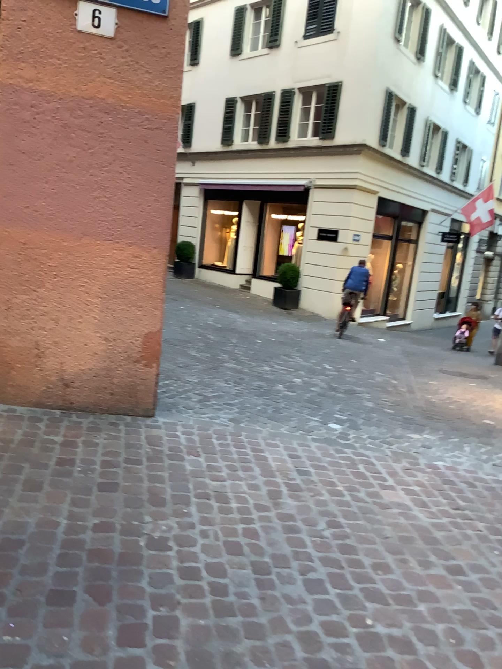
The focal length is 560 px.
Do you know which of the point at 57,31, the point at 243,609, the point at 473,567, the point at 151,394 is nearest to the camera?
the point at 243,609

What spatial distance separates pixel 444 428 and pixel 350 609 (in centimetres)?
272

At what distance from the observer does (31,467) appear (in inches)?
101

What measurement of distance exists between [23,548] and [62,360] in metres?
1.50

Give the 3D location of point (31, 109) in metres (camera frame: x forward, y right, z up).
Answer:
(3.02, -1.19, 1.18)

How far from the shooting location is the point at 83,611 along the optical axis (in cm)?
173

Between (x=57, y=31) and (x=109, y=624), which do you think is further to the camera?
(x=57, y=31)

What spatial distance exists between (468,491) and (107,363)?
7.35ft

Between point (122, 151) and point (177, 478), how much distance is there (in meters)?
1.86

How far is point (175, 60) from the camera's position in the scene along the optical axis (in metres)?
3.14

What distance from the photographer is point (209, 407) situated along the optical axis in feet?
13.0

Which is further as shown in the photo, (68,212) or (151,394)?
(151,394)

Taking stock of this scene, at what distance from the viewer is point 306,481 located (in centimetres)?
296

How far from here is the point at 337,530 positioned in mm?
2496

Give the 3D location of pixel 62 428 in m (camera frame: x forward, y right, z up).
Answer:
(3.07, -1.04, -0.56)

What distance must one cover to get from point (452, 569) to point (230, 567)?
3.14 ft

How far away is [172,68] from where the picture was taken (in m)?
3.15

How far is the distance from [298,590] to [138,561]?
59 centimetres

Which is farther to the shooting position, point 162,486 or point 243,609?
point 162,486

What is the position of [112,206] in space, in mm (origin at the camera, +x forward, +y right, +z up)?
(3250, -805, 706)

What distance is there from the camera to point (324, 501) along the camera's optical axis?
109 inches

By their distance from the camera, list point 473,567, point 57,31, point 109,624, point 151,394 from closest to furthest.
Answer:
point 109,624 < point 473,567 < point 57,31 < point 151,394

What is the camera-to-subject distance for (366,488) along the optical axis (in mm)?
2986
